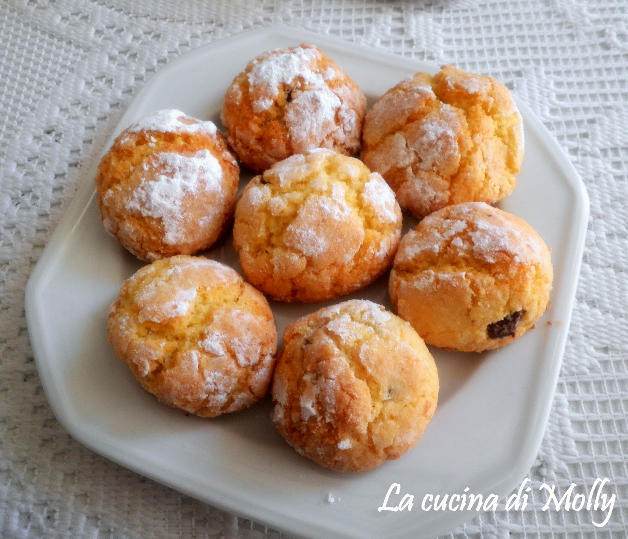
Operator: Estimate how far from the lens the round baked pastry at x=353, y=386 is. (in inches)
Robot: 9.1 in
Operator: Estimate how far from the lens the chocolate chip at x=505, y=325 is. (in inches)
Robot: 9.7 in
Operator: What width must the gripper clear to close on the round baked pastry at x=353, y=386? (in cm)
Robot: 5.0 cm
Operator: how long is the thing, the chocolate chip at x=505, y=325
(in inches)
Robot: 0.5 in
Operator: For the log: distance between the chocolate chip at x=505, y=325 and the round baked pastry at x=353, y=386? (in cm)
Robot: 5.2 cm
